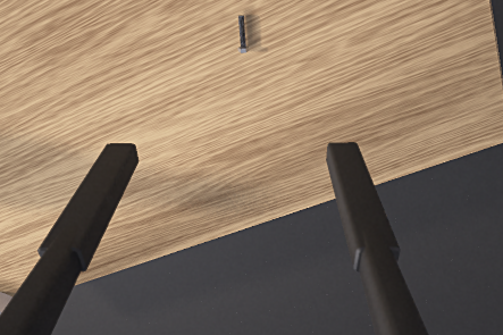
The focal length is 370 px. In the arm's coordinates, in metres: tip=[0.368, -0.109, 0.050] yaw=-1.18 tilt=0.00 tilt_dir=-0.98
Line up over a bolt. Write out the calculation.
Bolt: pixel (242, 35)
Going straight down, the gripper lands at: (246, 27)
Gap right in the picture ≈ -0.003 m
Gap up in the picture ≈ -0.004 m
Picture right, in the arm's axes = (cos(yaw), sin(yaw)) = (cos(-1.18), sin(-1.18)) = (0.381, -0.925)
Picture up, in the arm's axes = (-sin(yaw), cos(yaw)) = (0.925, 0.381)
Move = gap right * picture right + gap up * picture up = -0.003 * (0.381, -0.925) + (-0.004) * (0.925, 0.381) = (-0.005, 0.001) m
New position = tip + move = (0.368, -0.109) + (-0.005, 0.001) = (0.363, -0.108) m
Length of the move = sqrt((-0.005)^2 + 0.001^2) = 0.005 m
Lined up before moving (within 0.02 m)? 0.005 < 0.02, so yes
